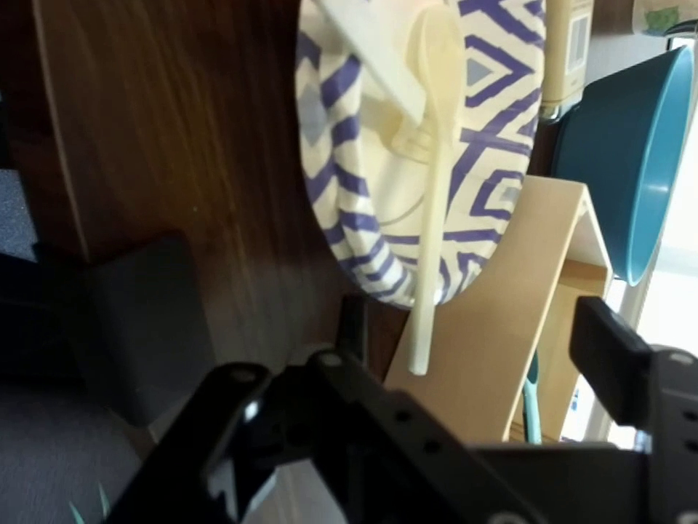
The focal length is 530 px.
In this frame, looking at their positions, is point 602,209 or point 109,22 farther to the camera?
point 602,209

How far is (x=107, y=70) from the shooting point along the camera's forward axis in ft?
0.40

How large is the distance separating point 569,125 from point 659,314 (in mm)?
756

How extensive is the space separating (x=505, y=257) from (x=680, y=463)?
0.17 metres

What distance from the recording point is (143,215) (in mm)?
137

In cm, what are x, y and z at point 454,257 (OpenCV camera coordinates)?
(4.1, -0.2, 20.5)

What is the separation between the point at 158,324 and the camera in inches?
5.72

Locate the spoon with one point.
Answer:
(439,174)

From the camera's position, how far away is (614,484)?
0.277 feet

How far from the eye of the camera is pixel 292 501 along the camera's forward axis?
221 millimetres

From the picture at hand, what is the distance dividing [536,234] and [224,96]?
151 millimetres

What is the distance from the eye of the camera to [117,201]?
13.0 cm

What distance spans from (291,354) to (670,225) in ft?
3.35

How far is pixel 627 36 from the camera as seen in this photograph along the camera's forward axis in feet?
1.59

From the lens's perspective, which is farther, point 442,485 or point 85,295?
point 85,295

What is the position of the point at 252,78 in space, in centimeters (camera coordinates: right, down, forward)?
(-2.7, -5.2, 15.4)

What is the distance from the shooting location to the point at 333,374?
0.12m

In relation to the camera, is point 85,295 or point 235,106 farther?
point 235,106
